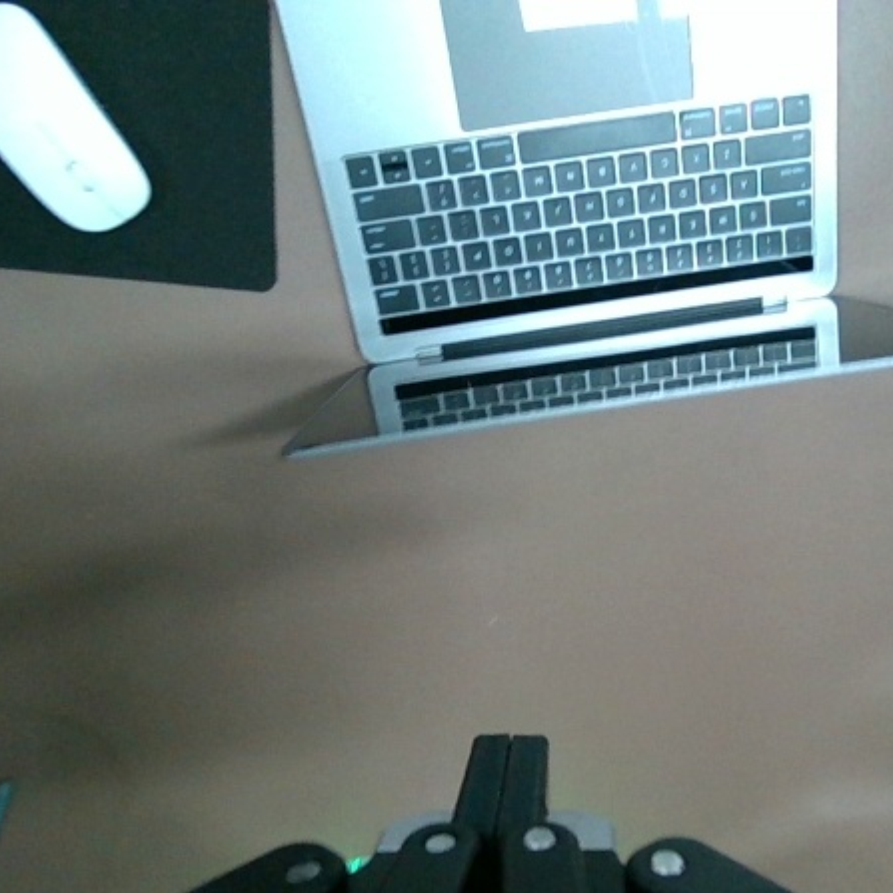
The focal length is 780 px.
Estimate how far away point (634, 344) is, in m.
0.46
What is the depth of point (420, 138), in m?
0.43
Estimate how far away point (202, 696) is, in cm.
56.7
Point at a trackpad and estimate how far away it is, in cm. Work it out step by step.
Location: (546, 64)
Endpoints: (453, 66), (688, 34)
Size in pixels = sqrt((688 - 453)**2 + (66 - 34)**2) = 237 px
True size ~ 13.2 cm
Depth = focal length * true size / size in pixels = 780 * 13.2 / 237 = 43.4 cm
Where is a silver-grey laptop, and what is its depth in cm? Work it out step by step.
Location: (564, 180)
Endpoints: (328, 215), (836, 215)
Size in pixels = 836 - 328 = 508 px
True size ~ 30.4 cm
Depth = focal length * true size / size in pixels = 780 * 30.4 / 508 = 46.7 cm
